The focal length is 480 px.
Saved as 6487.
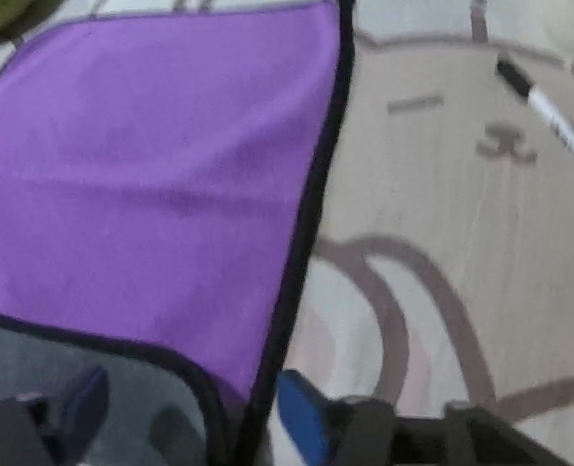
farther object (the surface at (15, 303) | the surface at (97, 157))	surface at (97, 157)
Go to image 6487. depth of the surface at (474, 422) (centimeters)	9
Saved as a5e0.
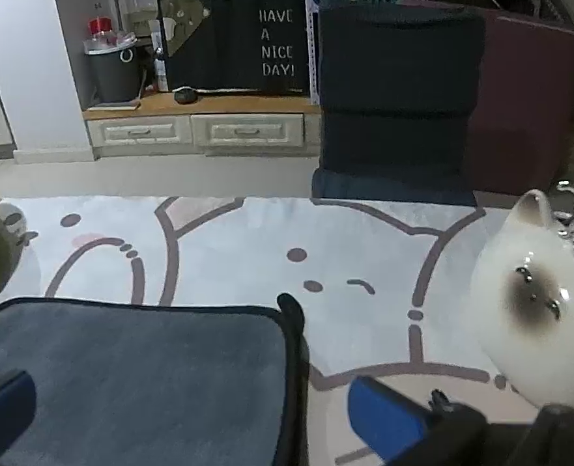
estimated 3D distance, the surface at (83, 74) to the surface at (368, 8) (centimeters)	152
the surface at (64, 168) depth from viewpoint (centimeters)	212
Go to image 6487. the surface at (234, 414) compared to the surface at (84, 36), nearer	surface at (234, 414)
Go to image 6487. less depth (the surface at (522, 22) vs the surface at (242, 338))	surface at (242, 338)
